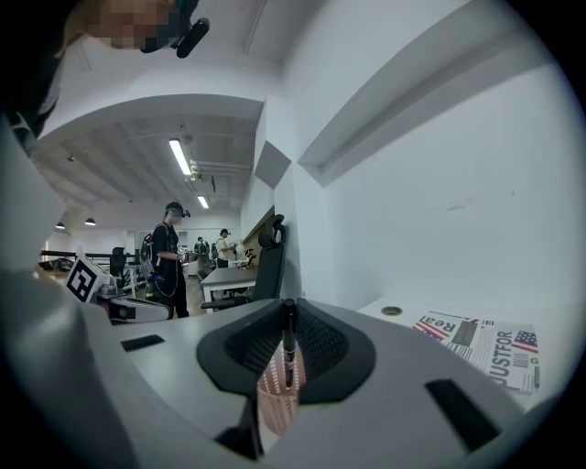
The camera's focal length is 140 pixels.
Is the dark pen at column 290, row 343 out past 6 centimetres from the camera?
Yes.
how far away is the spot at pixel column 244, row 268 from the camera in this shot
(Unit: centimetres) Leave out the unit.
182.9
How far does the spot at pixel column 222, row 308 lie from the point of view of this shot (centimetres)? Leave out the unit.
86.0
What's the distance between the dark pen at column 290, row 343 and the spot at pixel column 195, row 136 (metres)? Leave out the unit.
3.328
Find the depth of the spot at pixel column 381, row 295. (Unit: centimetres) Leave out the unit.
47.3
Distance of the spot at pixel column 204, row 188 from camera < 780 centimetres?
Yes.
